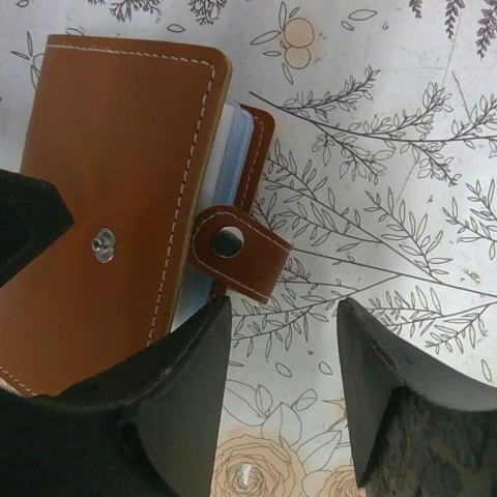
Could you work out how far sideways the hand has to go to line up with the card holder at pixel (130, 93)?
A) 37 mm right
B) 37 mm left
B

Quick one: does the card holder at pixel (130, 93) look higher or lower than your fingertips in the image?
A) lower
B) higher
B

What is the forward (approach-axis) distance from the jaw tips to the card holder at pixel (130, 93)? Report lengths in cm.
1.8 cm

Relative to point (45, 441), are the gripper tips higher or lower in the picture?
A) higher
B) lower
A

